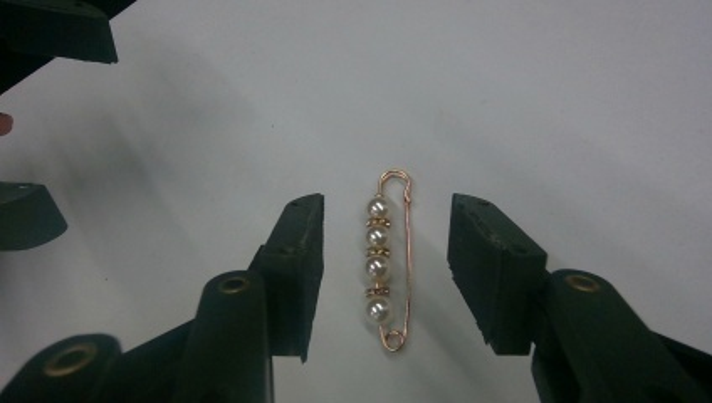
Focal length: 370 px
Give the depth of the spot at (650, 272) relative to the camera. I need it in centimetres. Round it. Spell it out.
Thirteen centimetres.
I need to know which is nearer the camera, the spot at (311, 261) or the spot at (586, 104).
The spot at (311, 261).
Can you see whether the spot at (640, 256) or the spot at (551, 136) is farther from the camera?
The spot at (551, 136).
